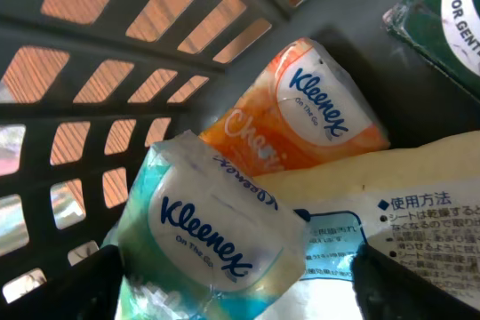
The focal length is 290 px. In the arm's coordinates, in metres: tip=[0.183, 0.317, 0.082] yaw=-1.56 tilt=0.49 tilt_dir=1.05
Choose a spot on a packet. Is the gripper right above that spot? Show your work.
Packet: at (300, 124)
Where the gripper would land: (231, 262)
Error right in the image ≈ 0.012 m
Error up in the image ≈ 0.044 m
Image right, in the arm's axes = (cos(yaw), sin(yaw)) = (cos(-1.56), sin(-1.56)) = (0.011, -1.000)
Image up, in the arm's axes = (-sin(yaw), cos(yaw)) = (1.000, 0.011)
Move = error right × image right + error up × image up = 0.012 × (0.011, -1.000) + 0.044 × (1.000, 0.011) = (0.044, -0.012) m
New position = tip + move = (0.183, 0.317) + (0.044, -0.012) = (0.227, 0.305) m
Distance to move = √(0.044² + (-0.012)²) = 0.046 m
Lined up (within 0.02 m)? 0.046 ≥ 0.02, so no
